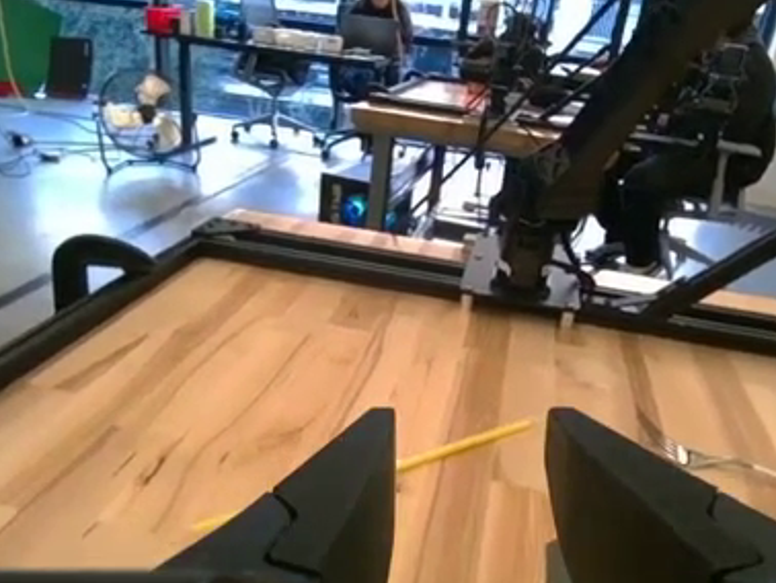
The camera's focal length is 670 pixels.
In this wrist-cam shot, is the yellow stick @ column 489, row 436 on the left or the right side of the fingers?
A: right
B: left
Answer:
A
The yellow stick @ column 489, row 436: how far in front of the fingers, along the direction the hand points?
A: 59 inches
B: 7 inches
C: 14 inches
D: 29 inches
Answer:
C
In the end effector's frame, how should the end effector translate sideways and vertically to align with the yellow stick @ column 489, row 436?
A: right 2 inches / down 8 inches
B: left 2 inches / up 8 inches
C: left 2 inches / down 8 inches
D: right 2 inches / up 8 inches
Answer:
A
